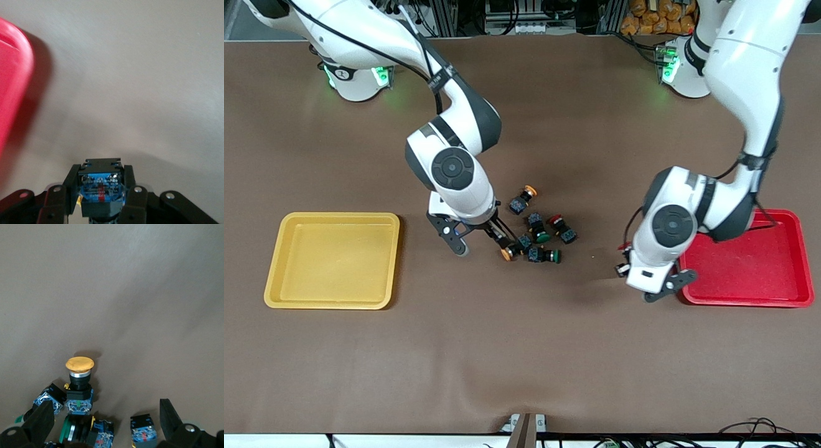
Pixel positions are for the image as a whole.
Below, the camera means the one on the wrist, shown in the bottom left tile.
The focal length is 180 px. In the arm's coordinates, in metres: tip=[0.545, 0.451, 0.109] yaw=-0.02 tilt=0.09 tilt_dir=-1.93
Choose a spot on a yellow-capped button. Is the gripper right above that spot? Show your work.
Yellow-capped button: pixel (79, 364)
Where the gripper would land: (112, 362)
Error right in the picture: about -0.043 m
Error up in the picture: about 0.006 m
Picture right, in the arm's axes = (cos(yaw), sin(yaw)) = (cos(-0.02), sin(-0.02)) = (1.000, -0.020)
Picture up, in the arm's axes = (-sin(yaw), cos(yaw)) = (0.020, 1.000)
Move = error right * picture right + error up * picture up = -0.043 * (1.000, -0.020) + 0.006 * (0.020, 1.000) = (-0.043, 0.007) m
Goal = tip + move = (0.545, 0.451) + (-0.043, 0.007) = (0.502, 0.458) m
Length of the move = sqrt((-0.043)^2 + 0.007^2) = 0.044 m
Lined up (within 0.02 m)? 0.044 >= 0.02, so no
